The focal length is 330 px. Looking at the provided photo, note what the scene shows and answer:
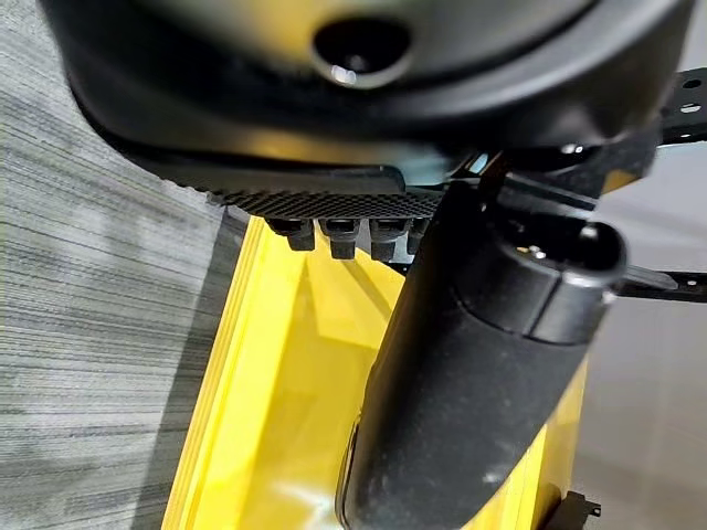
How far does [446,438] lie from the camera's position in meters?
0.065

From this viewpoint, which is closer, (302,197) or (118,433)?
(302,197)

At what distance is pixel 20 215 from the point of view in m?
0.464

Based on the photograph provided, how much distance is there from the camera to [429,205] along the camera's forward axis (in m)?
0.074

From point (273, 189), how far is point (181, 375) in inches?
29.07

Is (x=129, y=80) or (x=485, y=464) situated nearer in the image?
(x=129, y=80)

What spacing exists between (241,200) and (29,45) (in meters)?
0.654

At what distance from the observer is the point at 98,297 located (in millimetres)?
549

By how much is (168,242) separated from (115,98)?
0.665m

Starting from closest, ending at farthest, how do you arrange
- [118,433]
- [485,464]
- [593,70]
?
[593,70], [485,464], [118,433]

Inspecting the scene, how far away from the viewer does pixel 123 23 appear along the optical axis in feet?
0.126

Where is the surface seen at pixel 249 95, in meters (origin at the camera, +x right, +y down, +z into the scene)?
(-0.016, -0.025, 0.044)

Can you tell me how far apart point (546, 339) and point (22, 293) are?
2.226 feet

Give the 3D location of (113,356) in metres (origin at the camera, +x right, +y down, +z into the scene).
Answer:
(-0.442, 0.131, 0.576)

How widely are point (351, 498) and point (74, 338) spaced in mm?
648

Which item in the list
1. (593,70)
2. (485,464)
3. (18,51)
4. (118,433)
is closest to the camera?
(593,70)

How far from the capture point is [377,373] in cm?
7.4

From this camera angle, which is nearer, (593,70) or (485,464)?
(593,70)

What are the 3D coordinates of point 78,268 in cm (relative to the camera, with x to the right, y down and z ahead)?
(-45.7, -1.8, 52.4)

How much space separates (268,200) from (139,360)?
0.688 meters

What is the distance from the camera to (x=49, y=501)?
0.526 metres

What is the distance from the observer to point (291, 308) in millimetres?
532

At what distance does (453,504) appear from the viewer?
0.072 metres
